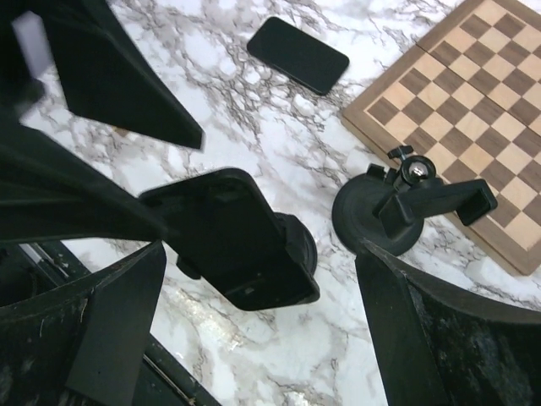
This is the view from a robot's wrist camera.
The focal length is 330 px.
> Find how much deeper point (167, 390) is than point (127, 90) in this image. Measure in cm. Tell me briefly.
About 23.7 cm.
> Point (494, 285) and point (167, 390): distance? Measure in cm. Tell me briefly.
Roughly 41.3 cm in a straight line.
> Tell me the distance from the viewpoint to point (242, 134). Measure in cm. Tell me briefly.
I'd say 47.2 cm.
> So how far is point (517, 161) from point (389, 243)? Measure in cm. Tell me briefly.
I get 18.2 cm.
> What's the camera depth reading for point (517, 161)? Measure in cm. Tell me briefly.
Approximately 39.4 cm.
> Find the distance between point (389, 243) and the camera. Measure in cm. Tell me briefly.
I'd estimate 39.8 cm.
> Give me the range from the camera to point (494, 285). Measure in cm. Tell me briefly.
38.7 cm from the camera.
